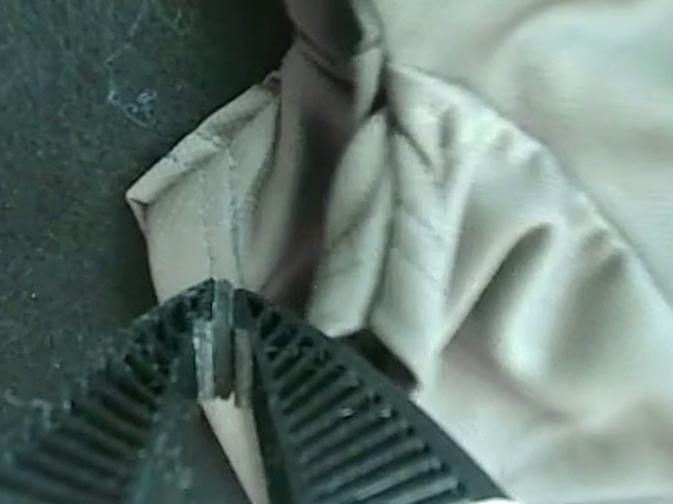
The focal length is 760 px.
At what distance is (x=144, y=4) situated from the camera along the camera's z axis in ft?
0.452

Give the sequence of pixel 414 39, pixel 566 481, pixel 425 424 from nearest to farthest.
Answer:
pixel 425 424
pixel 414 39
pixel 566 481

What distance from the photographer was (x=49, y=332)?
15.7 centimetres

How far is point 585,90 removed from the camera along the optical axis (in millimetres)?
147

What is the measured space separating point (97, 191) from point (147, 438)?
6.8cm

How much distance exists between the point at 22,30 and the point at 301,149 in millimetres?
58

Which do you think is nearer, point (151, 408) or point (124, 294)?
point (151, 408)

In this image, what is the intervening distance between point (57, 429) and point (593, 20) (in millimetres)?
116

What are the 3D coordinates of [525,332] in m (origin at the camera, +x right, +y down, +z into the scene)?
(0.037, 0.016, 0.159)

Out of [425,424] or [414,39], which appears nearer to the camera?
[425,424]

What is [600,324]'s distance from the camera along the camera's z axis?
0.159 m

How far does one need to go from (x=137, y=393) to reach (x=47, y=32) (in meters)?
0.075

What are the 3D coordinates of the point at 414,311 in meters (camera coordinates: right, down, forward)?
(0.015, 0.011, 0.147)

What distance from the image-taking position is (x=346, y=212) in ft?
0.473

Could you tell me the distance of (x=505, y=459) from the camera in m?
0.171

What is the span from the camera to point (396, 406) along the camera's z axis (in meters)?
0.102

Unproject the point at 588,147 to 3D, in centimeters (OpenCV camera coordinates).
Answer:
(4.9, -2.0, 15.3)

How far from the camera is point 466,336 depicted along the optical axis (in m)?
0.159

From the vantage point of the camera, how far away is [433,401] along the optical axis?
0.163m

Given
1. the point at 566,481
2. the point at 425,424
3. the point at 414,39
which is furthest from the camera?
the point at 566,481

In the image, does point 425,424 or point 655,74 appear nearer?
point 425,424

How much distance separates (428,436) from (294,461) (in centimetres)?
1.7

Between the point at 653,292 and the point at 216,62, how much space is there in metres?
0.097
